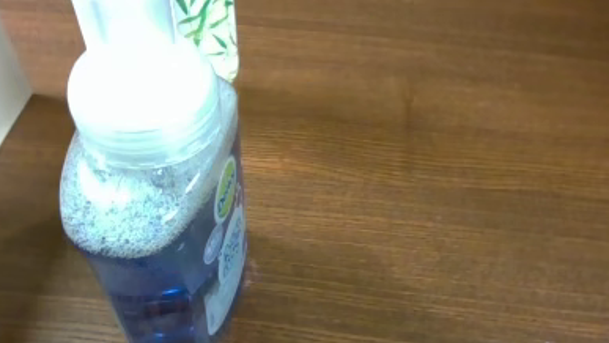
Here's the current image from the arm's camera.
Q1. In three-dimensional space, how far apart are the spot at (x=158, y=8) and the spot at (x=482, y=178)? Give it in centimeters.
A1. About 22.3cm apart.

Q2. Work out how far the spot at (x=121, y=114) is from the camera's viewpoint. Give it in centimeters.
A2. About 13.3cm from the camera.

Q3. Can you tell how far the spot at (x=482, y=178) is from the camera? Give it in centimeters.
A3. 29.6cm, roughly.

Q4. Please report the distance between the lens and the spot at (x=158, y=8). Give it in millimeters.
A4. About 128mm.

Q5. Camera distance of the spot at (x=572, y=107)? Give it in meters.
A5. 0.344m, roughly.

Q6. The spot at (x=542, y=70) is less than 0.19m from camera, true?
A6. no

